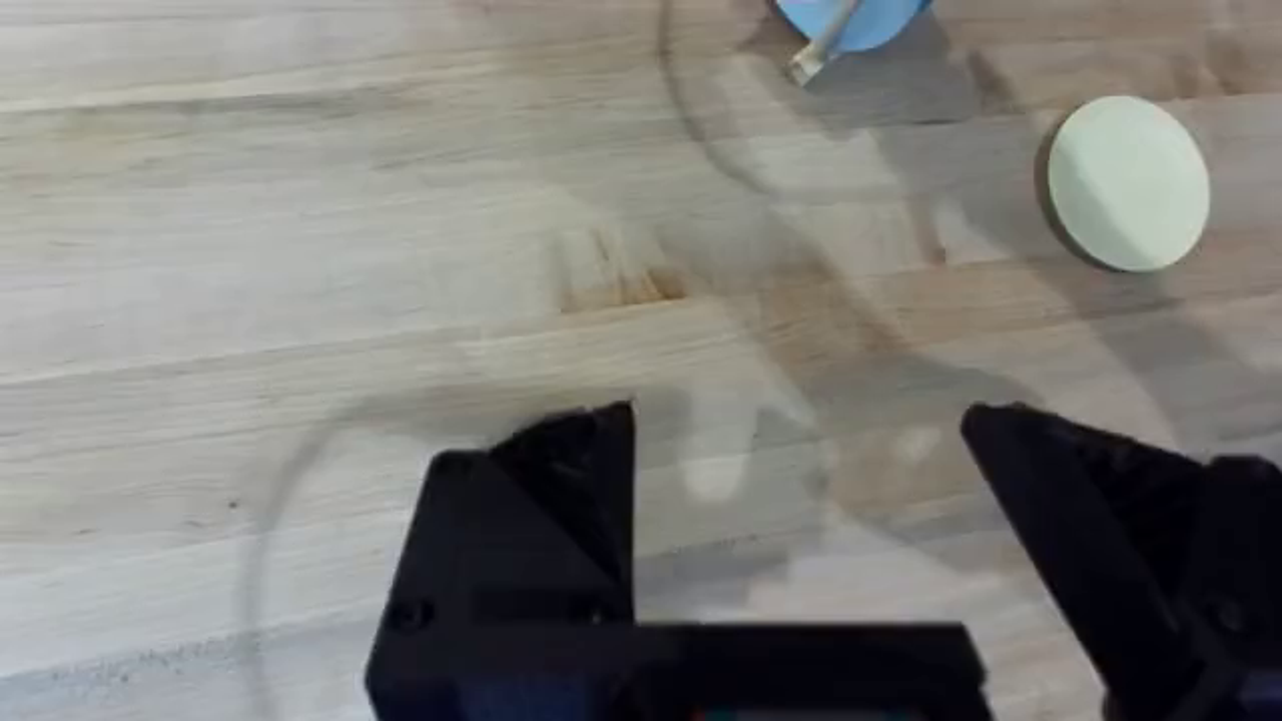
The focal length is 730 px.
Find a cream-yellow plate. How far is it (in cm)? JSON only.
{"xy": [1128, 177], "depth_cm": 46.5}
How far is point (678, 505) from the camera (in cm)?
40.2
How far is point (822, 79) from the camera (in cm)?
44.4
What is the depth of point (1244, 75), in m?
0.495
